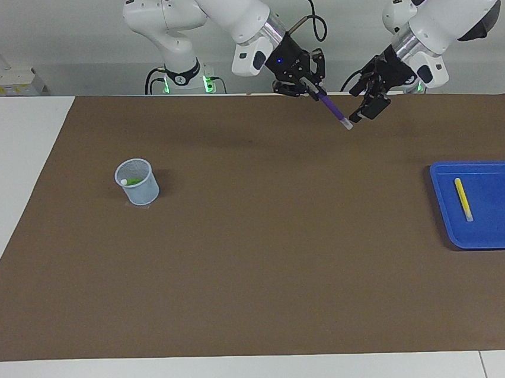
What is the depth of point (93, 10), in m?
1.622
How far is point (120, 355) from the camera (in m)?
0.776
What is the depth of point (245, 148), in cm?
110.7
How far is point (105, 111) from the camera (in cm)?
118.7
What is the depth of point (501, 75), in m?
2.047
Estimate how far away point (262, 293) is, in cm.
86.1
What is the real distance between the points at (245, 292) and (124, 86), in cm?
157.7
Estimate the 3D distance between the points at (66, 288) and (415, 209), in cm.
89.6
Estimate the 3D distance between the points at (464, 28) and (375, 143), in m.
0.553
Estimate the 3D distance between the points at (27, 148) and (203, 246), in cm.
64.8
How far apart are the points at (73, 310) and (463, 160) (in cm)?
107.7
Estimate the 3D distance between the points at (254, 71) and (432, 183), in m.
0.626
